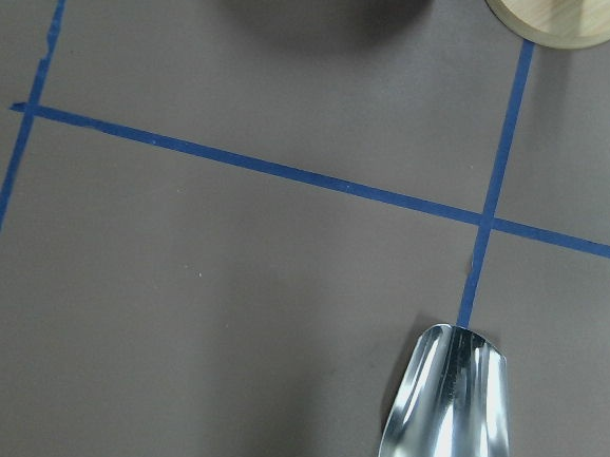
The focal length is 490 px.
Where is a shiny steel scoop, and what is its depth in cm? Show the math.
Position in the image: (444, 434)
Endpoints: (394, 402), (507, 402)
Size in the image = 507 - 394 = 113 px
True size ≈ 8.9 cm
Depth = focal length * true size / size in the image = 490 * 8.9 / 113 = 38.6 cm
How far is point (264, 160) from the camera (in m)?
0.41
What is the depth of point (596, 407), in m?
0.40
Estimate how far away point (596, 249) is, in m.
0.40
